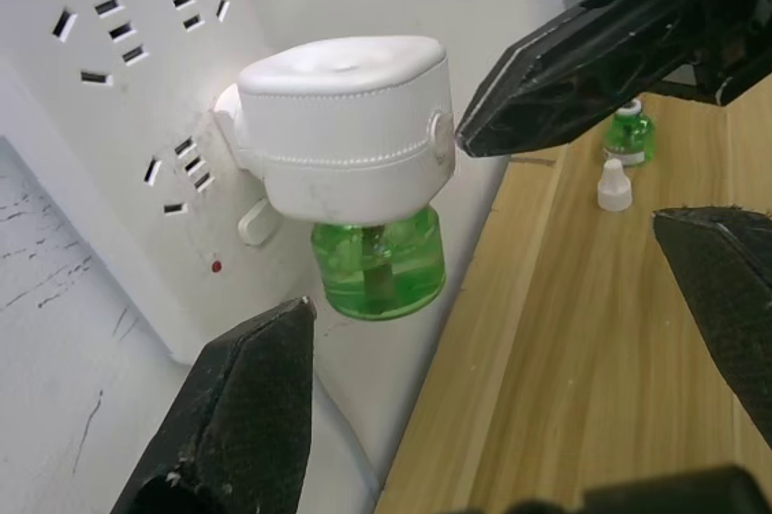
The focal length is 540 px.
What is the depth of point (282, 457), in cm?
8.2
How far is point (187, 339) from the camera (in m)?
0.153
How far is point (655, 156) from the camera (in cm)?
40.8
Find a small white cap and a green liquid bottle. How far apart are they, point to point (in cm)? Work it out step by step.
Small white cap: at (615, 185), depth ≈ 36.7 cm
Green liquid bottle: at (379, 265), depth ≈ 15.6 cm
Gap in the image plane ≈ 14.7 cm
Depth gap = 36.7 − 15.6 = 21.1 cm
Distance = √(gap in the image plane² + depth gap²) = √(14.7² + 21.1²) = 25.7 cm
